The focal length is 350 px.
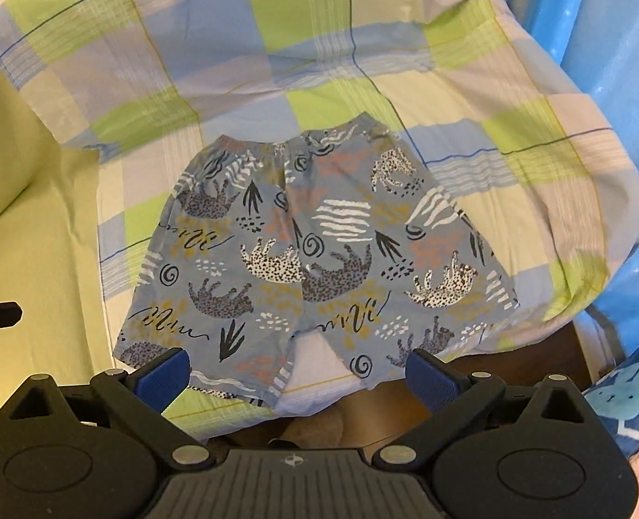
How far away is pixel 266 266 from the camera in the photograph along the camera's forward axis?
0.49 meters

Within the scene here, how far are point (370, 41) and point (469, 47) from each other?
191mm

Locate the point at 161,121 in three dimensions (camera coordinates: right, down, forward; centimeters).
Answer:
(-26.8, -24.3, 52.9)

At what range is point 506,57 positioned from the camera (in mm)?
482

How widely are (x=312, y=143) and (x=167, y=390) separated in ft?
1.68

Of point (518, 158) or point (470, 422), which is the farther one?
point (518, 158)

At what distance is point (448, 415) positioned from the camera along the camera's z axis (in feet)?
0.23

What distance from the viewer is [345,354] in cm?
45.2

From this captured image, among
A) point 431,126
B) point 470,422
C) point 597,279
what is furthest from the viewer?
point 431,126

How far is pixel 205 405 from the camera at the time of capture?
434 millimetres

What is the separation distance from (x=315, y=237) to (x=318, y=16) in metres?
0.39

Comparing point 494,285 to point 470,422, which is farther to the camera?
point 494,285

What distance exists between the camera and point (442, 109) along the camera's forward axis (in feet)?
1.92

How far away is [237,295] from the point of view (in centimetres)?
47.4

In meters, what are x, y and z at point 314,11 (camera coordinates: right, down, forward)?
(-0.001, -0.423, 0.488)

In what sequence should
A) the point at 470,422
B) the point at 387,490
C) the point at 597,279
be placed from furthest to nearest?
the point at 597,279 → the point at 470,422 → the point at 387,490

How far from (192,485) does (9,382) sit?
27.96 inches

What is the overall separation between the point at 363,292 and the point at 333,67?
0.45 m

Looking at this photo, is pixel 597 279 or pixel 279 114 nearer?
pixel 597 279

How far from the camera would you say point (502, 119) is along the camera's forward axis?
548 mm

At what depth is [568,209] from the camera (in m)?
0.46

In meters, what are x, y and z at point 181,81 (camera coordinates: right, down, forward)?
(-0.219, -0.293, 0.486)

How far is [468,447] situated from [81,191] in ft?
2.33
